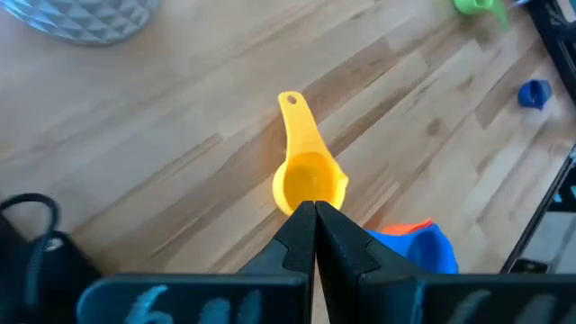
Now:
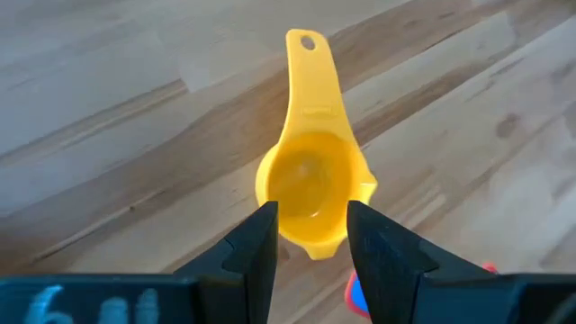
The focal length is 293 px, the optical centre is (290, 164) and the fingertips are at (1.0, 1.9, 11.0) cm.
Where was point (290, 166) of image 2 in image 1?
[294, 177]
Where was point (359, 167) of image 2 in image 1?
[335, 171]
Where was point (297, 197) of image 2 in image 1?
[301, 196]
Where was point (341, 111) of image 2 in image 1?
[318, 137]
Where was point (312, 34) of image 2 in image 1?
[294, 93]
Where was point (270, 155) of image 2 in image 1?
[281, 171]
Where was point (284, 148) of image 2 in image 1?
[289, 166]
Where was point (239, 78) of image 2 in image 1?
[252, 126]
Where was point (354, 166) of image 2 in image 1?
[332, 171]
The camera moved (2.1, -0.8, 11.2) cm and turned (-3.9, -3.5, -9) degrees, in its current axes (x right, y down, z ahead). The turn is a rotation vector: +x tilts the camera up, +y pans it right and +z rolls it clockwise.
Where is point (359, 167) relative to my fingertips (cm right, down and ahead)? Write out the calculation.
Same point in image 1: (335, 171)
Lens distortion: small
Without the rotation = (335, 171) rotated by (3.9, 3.5, 9) degrees = (353, 160)
Disparity in y = 160 − 167 = -7 px, too small to triangulate
Depth ≈ 18.8 cm
Right of the camera = (x − centre x) × depth ÷ focal length = (359 − 290) × 18.8 ÷ 293 = 4.4 cm
Down from the camera = (y − centre y) × depth ÷ focal length = (167 − 164) × 18.8 ÷ 293 = 0.2 cm
From the fingertips = (right, down, depth) − fingertips = (4.4, 0.2, 18.8) − (1.0, 1.9, 11.0) = (3.4, -1.7, 7.8) cm
Would closing now pinch that exact spot? no
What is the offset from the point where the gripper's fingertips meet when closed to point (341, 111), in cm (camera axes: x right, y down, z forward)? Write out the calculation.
Same point in image 1: (318, 137)
Lens distortion: small
Without the rotation = (318, 137) rotated by (3.9, 3.5, 9) degrees = (342, 123)
Disparity in y = 123 − 111 = 12 px
Pixels from centre = 123 − 164 = -41 px
Depth = (focal length × move down − pixels from centre × move ahead) ÷ disparity = (293 × (-0.8) − (-41) × 11.2) ÷ 12 = (-234.4 − (-459.2)) ÷ 12 = 224.8 ÷ 12 = 18.7 cm
Right of the camera = (x − centre x) × depth ÷ focal length = (341 − 290) × 18.7 ÷ 293 = 3.3 cm
Down from the camera = (y − centre y) × depth ÷ focal length = (111 − 164) × 18.7 ÷ 293 = -3.4 cm
From the fingertips = (right, down, depth) − fingertips = (3.3, -3.4, 18.7) − (1.0, 1.9, 11.0) = (2.3, -5.3, 7.7) cm
Would closing now pinch that exact spot? no
